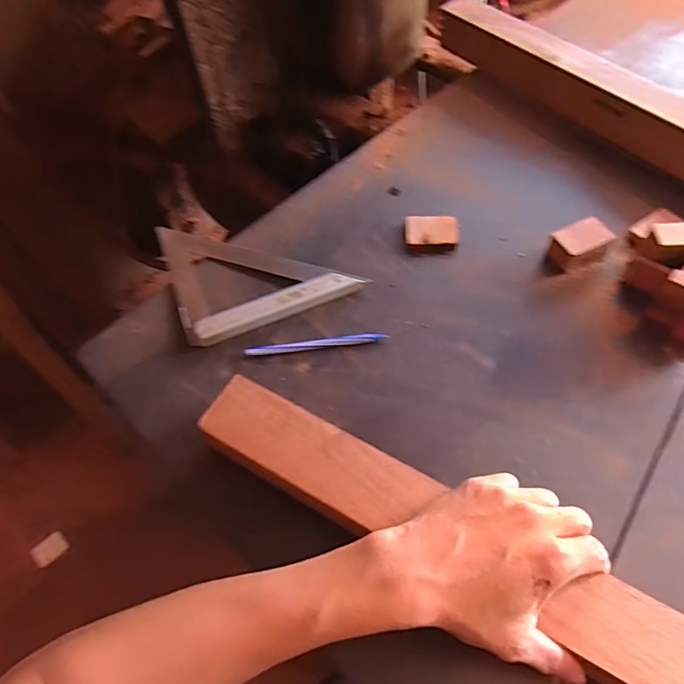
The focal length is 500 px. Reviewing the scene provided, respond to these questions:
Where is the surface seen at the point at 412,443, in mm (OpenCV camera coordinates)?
(62, 89, 441)

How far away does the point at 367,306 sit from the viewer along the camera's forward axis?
51.9 cm

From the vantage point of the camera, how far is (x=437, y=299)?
0.521 metres

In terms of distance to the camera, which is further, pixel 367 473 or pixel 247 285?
pixel 247 285

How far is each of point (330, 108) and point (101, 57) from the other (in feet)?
2.482

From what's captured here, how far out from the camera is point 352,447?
38.5 cm

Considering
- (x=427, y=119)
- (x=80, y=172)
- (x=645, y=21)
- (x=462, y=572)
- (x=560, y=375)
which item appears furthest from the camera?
(x=80, y=172)

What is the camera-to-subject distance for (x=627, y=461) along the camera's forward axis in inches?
16.74

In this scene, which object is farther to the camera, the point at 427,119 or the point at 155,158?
the point at 155,158

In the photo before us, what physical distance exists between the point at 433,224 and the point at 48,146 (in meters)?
1.085

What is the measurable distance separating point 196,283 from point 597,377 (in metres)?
0.412

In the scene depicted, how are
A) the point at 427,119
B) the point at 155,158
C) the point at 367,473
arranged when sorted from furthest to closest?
the point at 155,158 → the point at 427,119 → the point at 367,473

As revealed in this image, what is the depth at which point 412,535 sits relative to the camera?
31.6 cm

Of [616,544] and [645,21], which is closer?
[616,544]

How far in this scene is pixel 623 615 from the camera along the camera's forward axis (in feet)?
1.044

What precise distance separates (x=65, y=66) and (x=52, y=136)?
159mm

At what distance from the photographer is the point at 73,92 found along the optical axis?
3.904 ft

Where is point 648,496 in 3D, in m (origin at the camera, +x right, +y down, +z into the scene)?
(0.250, 0.126, 0.409)

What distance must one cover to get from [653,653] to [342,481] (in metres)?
0.219

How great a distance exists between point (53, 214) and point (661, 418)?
1380 mm

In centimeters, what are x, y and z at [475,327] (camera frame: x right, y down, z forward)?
(13.4, -1.5, 50.1)

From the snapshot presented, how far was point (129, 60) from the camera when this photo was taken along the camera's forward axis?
38.58 inches

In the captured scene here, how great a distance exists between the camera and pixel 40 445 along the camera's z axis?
51.39 inches
